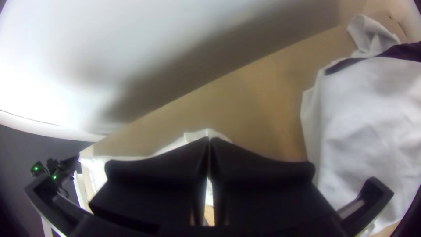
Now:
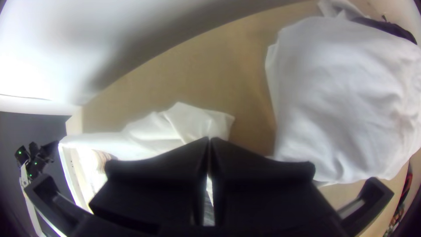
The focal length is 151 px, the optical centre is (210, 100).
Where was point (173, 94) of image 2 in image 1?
hidden
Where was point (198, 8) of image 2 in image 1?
[214, 39]
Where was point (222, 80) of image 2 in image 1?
[252, 134]
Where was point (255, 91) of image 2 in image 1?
[290, 146]
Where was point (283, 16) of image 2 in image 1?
[316, 50]
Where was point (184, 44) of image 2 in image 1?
[204, 88]
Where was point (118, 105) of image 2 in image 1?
[133, 150]
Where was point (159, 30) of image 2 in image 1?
[174, 64]
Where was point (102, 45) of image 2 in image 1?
[114, 80]
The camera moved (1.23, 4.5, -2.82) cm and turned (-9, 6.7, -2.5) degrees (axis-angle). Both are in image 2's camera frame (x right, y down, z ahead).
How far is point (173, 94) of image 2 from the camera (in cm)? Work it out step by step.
In image 1: hidden, so can't triangulate
Depth ≈ 24.9 cm
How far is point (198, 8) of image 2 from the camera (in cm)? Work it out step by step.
In image 1: (214, 39)
Lens distortion: too large to triangulate
Depth ≈ 40.1 cm
